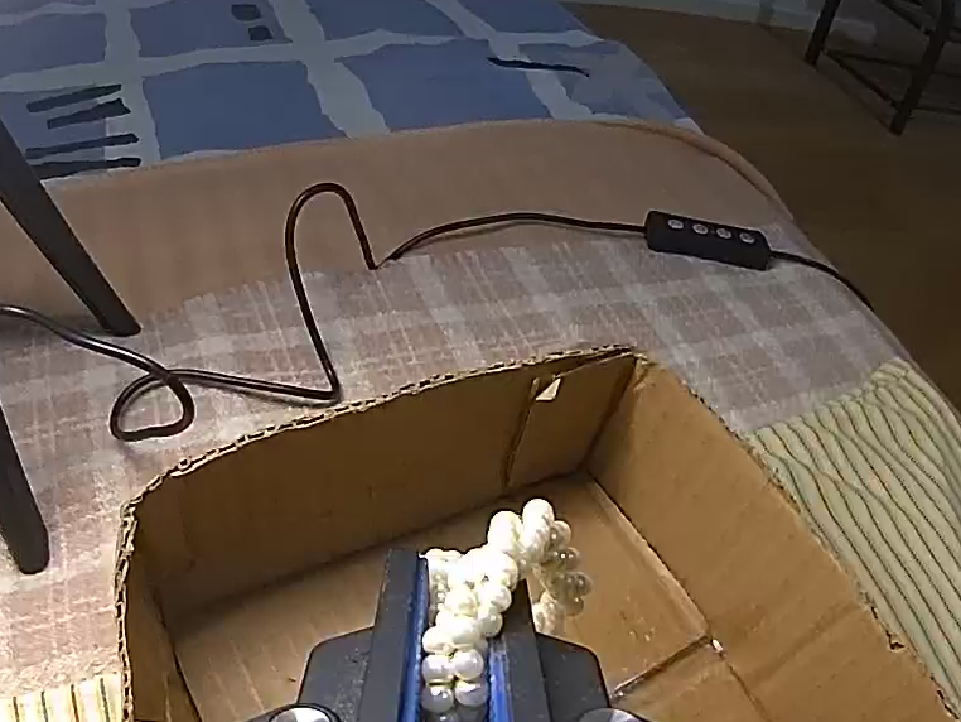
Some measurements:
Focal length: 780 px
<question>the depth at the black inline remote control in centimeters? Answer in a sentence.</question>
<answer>The camera is 38.2 centimeters from the black inline remote control.</answer>
